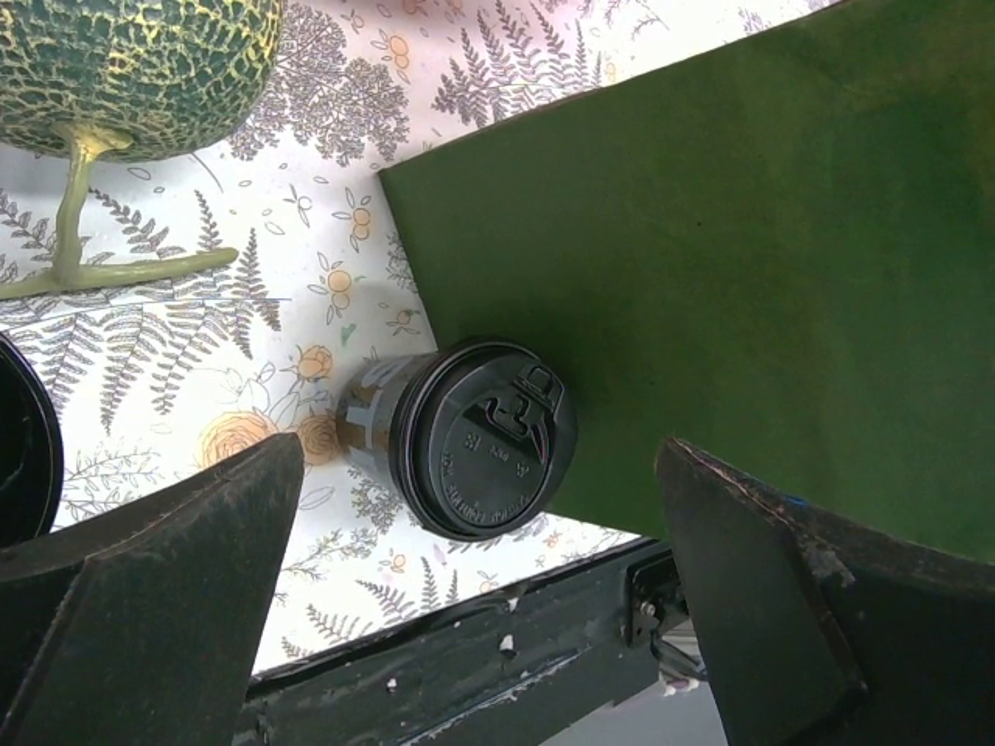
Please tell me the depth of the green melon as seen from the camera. 163 mm
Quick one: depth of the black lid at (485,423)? 252 mm
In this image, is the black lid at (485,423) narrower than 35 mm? no
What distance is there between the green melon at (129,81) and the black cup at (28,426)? 95 mm
